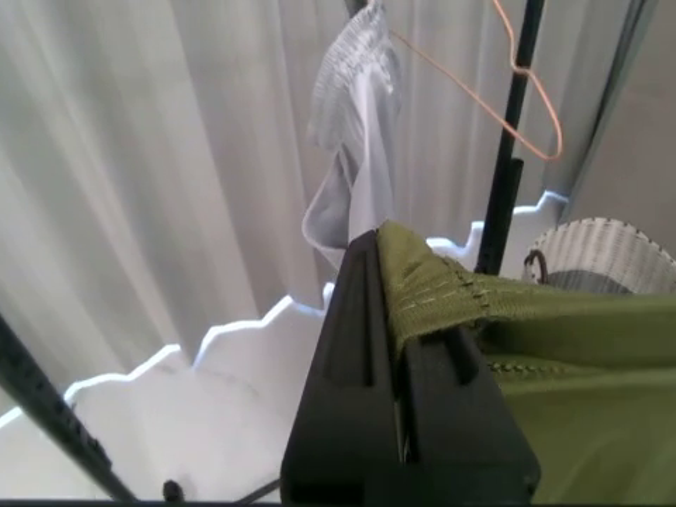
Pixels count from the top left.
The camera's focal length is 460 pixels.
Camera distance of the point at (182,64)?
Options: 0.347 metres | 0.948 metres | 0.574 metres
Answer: 0.948 metres
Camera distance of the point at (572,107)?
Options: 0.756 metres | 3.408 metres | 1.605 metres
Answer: 1.605 metres
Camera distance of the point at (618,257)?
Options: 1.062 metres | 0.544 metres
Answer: 1.062 metres
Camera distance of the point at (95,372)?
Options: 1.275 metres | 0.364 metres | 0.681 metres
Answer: 1.275 metres
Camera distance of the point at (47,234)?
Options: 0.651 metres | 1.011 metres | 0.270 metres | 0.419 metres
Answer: 1.011 metres
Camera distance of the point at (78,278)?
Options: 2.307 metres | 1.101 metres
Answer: 1.101 metres
